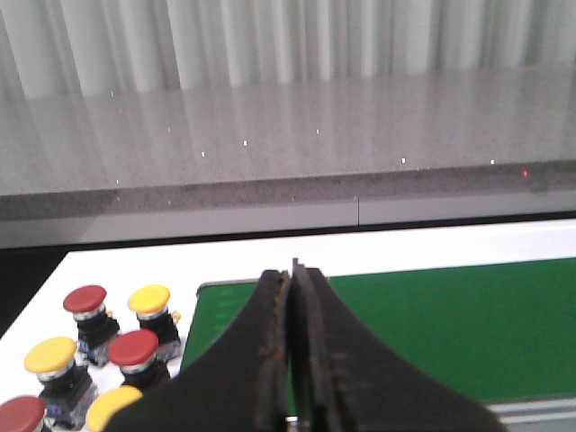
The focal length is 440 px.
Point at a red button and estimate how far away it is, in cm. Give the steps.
Location: (132, 348)
Edge pixels: (109, 353), (157, 343)
Size in the image = sqrt((157 - 109)^2 + (353 - 343)^2) = 49 px
Real size: about 3.7 cm
Distance from the camera = focal length * real size / size in the image = 440 * 3.7 / 49 = 33.2 cm
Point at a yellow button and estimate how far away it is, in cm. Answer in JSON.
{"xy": [49, 357], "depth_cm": 35.1}
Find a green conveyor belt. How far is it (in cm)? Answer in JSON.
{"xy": [489, 330], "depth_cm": 34.9}
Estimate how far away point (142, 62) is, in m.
1.009
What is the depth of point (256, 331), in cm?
8.5
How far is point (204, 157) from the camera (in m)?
0.670
